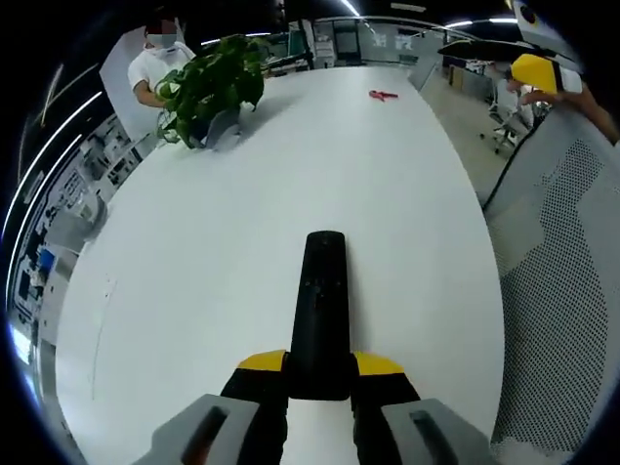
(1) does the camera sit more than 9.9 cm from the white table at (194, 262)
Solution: Yes.
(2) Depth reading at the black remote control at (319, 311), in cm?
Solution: 12.2 cm.
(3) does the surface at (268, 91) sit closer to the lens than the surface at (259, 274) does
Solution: No.
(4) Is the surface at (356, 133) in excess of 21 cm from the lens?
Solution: Yes.
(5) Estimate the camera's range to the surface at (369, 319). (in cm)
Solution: 15.8 cm.
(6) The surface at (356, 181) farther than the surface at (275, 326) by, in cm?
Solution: 9.6 cm.
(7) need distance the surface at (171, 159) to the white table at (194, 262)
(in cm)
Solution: 49.1 cm.
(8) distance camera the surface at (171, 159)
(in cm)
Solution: 52.0 cm.
